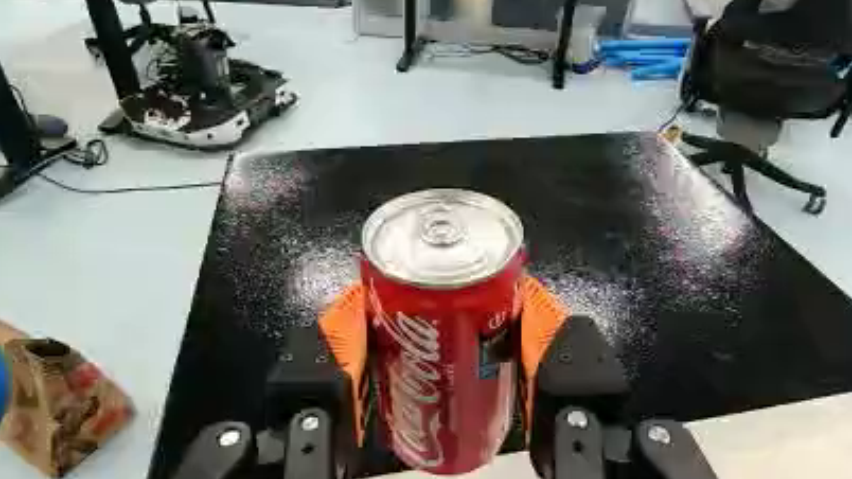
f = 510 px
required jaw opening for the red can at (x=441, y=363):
4.5 cm.
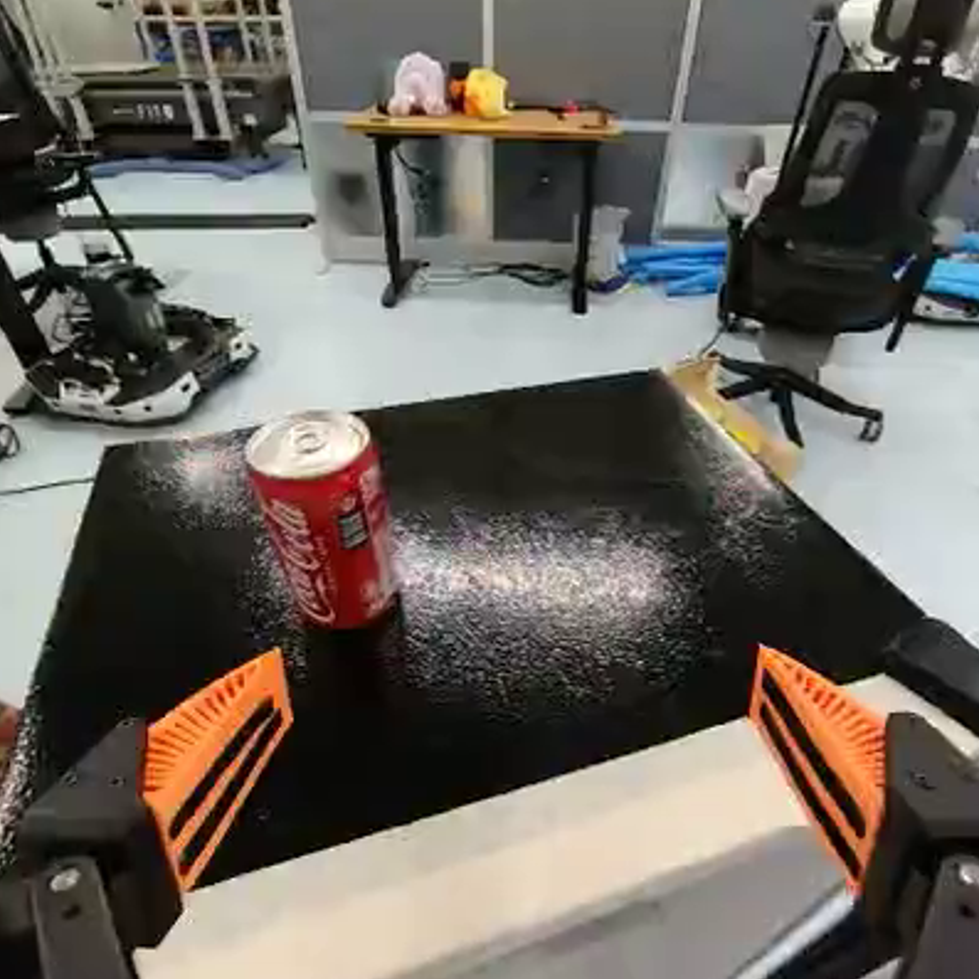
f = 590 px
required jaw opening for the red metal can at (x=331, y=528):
5.5 cm.
